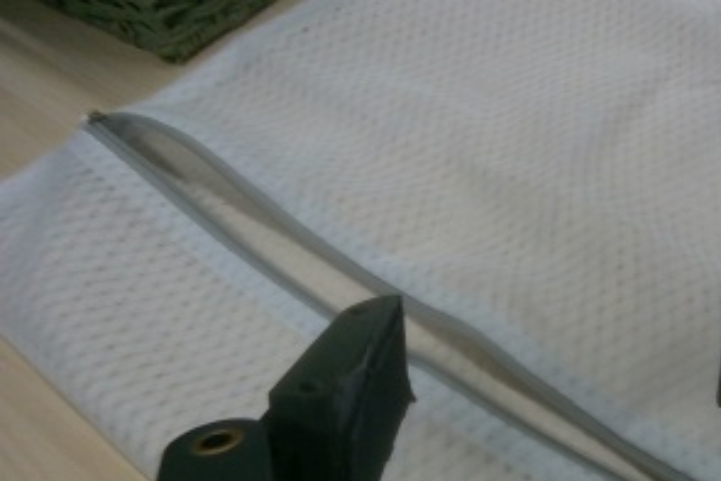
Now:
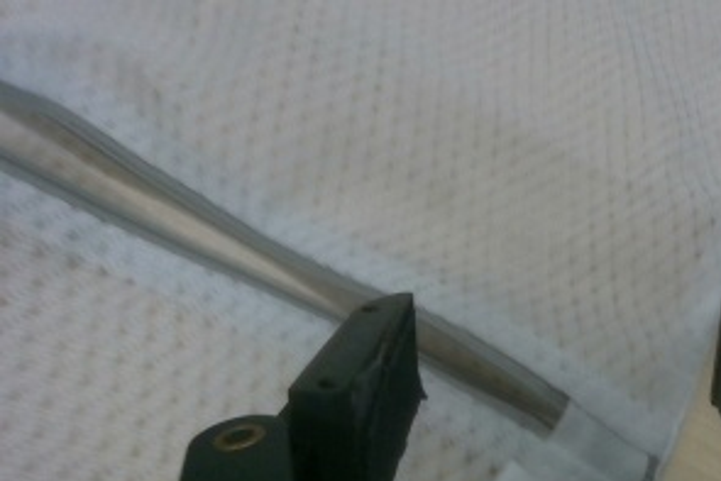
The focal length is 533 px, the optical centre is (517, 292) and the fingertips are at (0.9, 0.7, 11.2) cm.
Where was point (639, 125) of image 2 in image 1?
out of view
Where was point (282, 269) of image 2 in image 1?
[642, 474]
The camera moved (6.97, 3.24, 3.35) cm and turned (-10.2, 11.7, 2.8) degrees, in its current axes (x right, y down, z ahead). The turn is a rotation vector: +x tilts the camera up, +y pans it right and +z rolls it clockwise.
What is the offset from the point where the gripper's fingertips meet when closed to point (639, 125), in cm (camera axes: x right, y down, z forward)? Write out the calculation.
Same point in image 1: out of view, so can't triangulate
Estimated depth: about 17.9 cm
Right of the camera = (x - centre x) * depth / focal length = (639 - 517) * 17.9 / 533 = 4.1 cm
Down from the camera = (y - centre y) * depth / focal length = (125 - 292) * 17.9 / 533 = -5.6 cm
From the fingertips = (right, down, depth) - fingertips = (4.1, -5.6, 17.9) - (0.9, 0.7, 11.2) = (3.2, -6.3, 6.7) cm
If I closed now, would that point be between the fingertips? no
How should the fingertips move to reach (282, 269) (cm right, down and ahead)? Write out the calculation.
Same point in image 1: (642, 474)
Lens distortion: small
Without the rotation = (642, 474) rotated by (10.2, -11.7, -2.8) degrees = (534, 366)
Disparity in x = 534 - 282 = 252 px
Pixels from centre = 534 - 517 = 17 px
Depth = (focal length * move right - pixels from centre * move ahead) / disparity = (533 * 6.97 - 17 * 3.35) / 252 = (3715.01 - 56.95) / 252 = 3658.06 / 252 = 14.5 cm
Right of the camera = (x - centre x) * depth / focal length = (282 - 517) * 14.5 / 533 = -6.4 cm
Down from the camera = (y - centre y) * depth / focal length = (269 - 292) * 14.5 / 533 = -0.6 cm
From the fingertips = (right, down, depth) - fingertips = (-6.4, -0.6, 14.5) - (0.9, 0.7, 11.2) = (-7.3, -1.3, 3.3) cm
If I closed now, would that point be between the fingertips? no
